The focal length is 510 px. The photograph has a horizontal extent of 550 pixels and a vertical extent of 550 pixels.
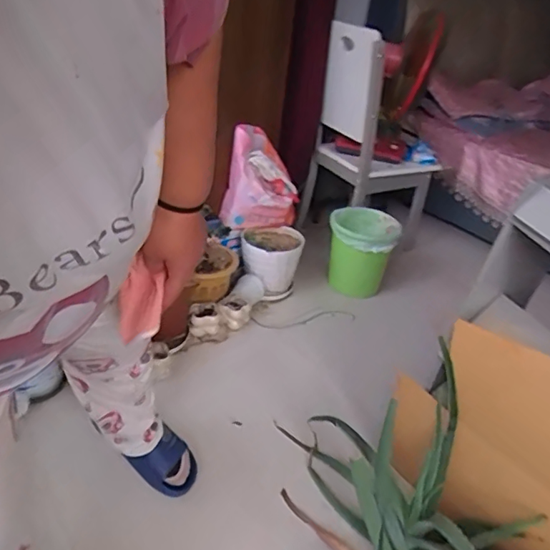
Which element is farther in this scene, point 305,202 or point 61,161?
point 305,202

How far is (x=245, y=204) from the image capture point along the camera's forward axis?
1909 mm

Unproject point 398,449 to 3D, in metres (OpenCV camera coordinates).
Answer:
(0.297, 0.418, 1.246)

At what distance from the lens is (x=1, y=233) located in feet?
0.83

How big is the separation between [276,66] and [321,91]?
0.22 m

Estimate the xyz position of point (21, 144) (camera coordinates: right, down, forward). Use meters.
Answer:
(-0.120, -0.062, 0.240)

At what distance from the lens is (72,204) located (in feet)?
0.91

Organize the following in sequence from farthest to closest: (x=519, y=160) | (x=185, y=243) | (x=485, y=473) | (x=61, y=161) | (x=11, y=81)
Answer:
(x=519, y=160) → (x=485, y=473) → (x=185, y=243) → (x=61, y=161) → (x=11, y=81)

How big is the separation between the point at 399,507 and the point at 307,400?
1.485 feet

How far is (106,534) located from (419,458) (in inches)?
27.71

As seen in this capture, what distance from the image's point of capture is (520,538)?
39.25 inches

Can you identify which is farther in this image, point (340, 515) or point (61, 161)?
point (340, 515)

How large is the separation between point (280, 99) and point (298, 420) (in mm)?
1401

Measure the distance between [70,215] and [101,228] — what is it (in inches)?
0.79

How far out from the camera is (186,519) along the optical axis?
3.775 feet

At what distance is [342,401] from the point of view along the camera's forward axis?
4.733ft

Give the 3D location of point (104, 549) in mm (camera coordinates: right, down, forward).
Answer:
(-349, 562, 1067)

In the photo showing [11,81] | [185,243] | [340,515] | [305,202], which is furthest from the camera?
[305,202]

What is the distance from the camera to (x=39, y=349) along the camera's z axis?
0.40 metres

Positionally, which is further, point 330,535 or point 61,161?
point 330,535

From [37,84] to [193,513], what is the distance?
1.13m

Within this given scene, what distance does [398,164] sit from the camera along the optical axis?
2.15m

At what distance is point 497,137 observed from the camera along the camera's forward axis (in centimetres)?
228.5
